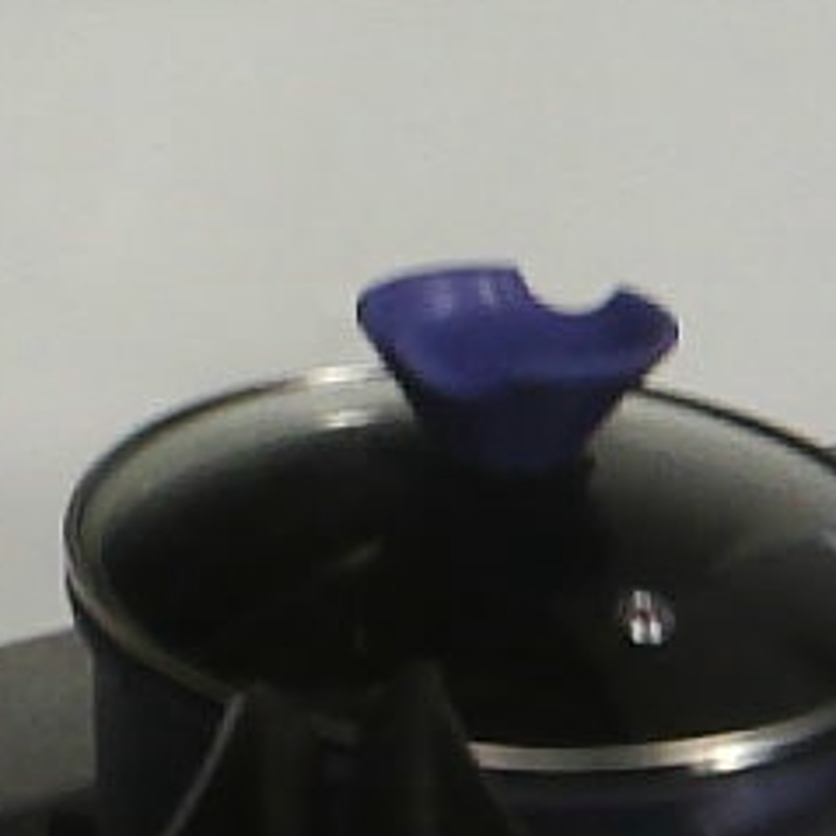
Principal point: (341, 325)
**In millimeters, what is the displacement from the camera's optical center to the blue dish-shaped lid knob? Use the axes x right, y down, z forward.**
(30, 9, 311)

